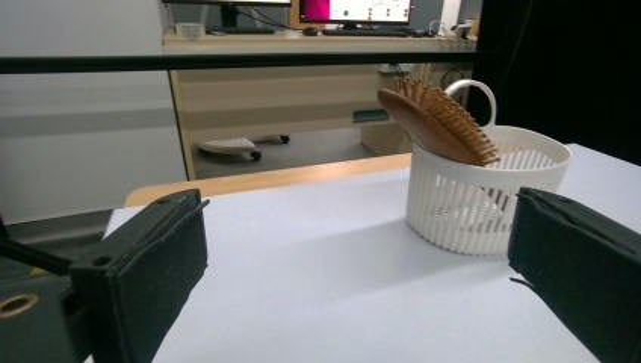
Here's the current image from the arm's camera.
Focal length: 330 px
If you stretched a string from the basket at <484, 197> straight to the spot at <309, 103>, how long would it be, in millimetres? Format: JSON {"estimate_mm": 1306}
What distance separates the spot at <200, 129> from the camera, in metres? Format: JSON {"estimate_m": 1.413}
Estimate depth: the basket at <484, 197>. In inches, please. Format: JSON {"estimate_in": 11.7}
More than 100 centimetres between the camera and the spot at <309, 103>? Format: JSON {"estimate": true}
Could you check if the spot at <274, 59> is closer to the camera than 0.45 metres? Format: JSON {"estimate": false}
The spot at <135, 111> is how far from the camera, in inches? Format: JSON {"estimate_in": 49.3}
